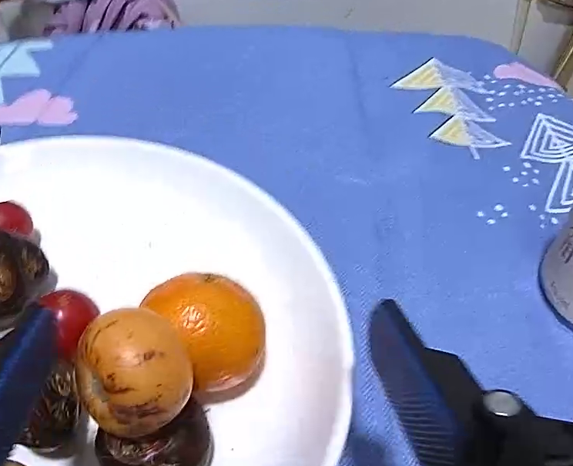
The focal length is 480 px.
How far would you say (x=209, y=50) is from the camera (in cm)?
40.9

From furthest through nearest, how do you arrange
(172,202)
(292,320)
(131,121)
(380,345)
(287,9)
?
1. (287,9)
2. (131,121)
3. (172,202)
4. (292,320)
5. (380,345)

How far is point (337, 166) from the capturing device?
0.998 feet

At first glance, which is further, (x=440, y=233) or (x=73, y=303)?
(x=440, y=233)

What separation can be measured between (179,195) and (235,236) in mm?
40

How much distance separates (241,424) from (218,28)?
1.290ft

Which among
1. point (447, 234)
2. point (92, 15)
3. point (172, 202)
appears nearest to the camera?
point (172, 202)

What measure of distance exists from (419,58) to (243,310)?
1.192ft

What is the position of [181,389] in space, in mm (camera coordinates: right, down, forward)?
(-28, 45, 127)

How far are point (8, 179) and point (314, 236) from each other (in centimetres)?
17.5

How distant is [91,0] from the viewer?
32.39 inches

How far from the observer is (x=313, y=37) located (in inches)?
17.61

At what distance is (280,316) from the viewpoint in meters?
0.196

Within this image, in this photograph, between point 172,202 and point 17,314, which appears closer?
point 17,314

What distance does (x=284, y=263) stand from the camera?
8.09 inches

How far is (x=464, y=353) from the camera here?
21.0cm

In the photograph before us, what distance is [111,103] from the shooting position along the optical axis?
33.9 centimetres

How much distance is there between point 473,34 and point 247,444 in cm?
137.5

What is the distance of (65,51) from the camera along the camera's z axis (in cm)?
39.5

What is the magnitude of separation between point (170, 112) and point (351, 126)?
0.441 ft

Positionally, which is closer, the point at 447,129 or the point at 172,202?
the point at 172,202

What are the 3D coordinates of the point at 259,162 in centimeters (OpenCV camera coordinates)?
(-1.7, -4.5, 30.1)

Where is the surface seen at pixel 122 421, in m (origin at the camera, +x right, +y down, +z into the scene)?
(-0.045, 0.055, 0.123)
